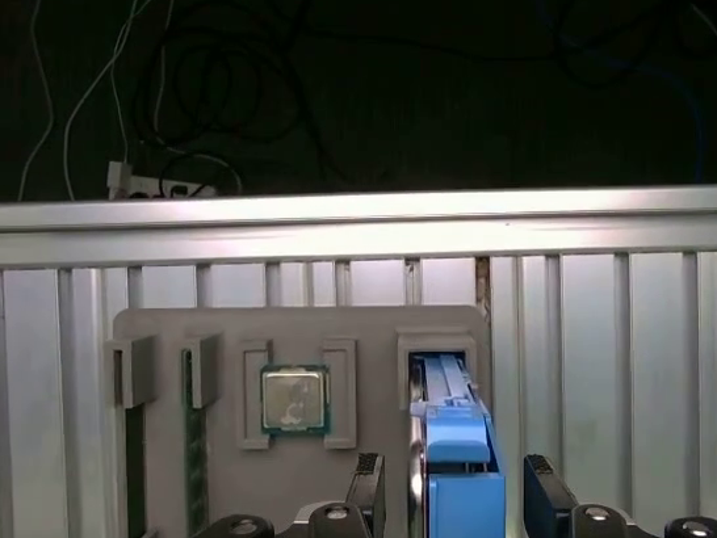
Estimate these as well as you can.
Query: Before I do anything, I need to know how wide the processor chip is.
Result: 3.5cm or so.
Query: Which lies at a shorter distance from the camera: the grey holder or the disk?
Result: That's the disk.
